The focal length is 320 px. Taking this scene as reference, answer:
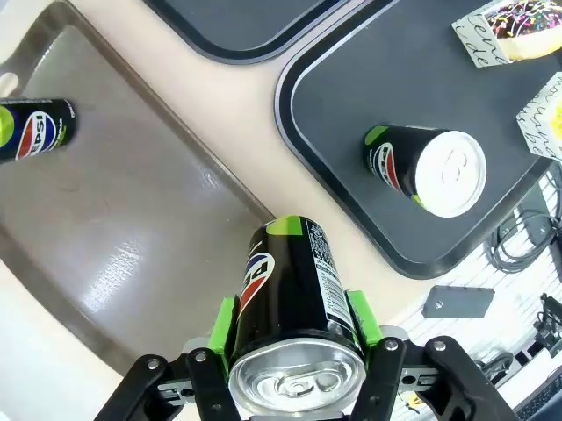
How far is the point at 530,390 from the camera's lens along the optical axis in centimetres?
65.4

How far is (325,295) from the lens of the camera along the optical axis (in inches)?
4.58

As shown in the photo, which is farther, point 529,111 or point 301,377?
point 529,111

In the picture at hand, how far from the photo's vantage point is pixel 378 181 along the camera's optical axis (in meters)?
0.287

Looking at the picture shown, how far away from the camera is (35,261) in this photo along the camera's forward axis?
29.8cm

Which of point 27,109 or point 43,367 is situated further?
point 43,367

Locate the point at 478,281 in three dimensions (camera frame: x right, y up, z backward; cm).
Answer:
(36.4, -10.4, -52.5)

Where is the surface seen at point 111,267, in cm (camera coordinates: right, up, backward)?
(-19.0, -4.3, -30.4)

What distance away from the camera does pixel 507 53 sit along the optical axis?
19.5 centimetres

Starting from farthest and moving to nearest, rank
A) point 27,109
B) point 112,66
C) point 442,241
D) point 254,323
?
point 442,241, point 112,66, point 27,109, point 254,323

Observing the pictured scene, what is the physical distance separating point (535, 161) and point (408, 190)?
0.813ft

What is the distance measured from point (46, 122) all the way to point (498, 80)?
1.397 feet

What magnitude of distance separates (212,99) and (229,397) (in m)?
0.244

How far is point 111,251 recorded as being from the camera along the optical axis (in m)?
0.298

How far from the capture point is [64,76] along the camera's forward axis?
230mm

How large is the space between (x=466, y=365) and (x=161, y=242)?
0.283 meters

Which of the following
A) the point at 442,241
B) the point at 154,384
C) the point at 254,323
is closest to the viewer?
the point at 154,384

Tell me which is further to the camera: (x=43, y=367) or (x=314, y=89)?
(x=43, y=367)

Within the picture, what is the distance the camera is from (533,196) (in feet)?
1.506

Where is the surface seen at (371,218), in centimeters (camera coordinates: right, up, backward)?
(8.2, 0.8, -30.0)

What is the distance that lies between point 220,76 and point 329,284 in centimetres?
21.0

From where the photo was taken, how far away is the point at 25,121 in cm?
16.8

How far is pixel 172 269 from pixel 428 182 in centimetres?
25.2
